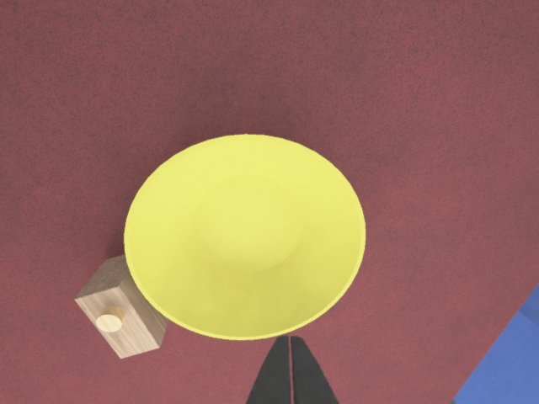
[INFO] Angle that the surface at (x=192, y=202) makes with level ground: 45 degrees
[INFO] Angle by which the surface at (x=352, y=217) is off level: 57 degrees
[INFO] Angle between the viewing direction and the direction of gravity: 24 degrees
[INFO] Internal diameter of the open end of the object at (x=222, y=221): 0.176 m
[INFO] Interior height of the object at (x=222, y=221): 0.044 m
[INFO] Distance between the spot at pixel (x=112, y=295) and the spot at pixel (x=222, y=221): 0.102 m
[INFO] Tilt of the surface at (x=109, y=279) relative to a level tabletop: 90 degrees
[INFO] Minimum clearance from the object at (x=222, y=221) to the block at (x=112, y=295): 0.011 m
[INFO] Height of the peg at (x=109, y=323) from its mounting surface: 0.009 m
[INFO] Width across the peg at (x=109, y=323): 0.018 m
